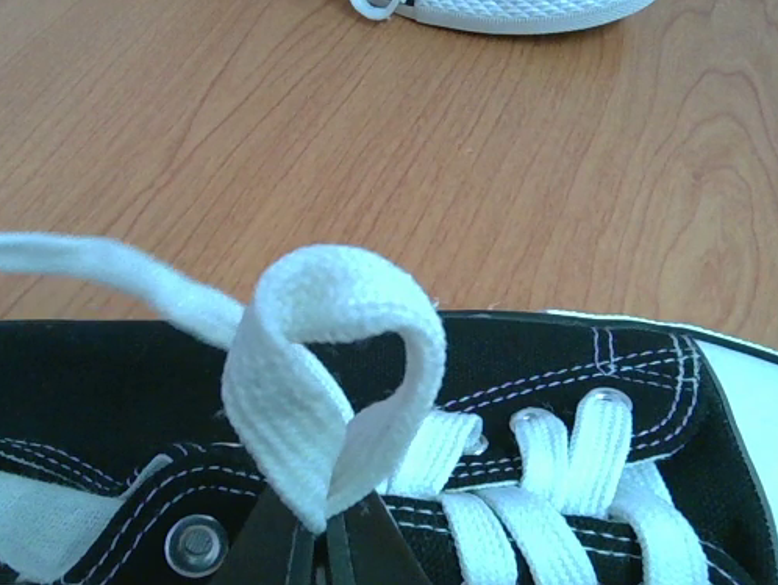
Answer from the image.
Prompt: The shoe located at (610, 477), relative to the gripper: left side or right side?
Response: right

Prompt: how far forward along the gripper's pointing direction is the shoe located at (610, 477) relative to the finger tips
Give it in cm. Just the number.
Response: 1.7

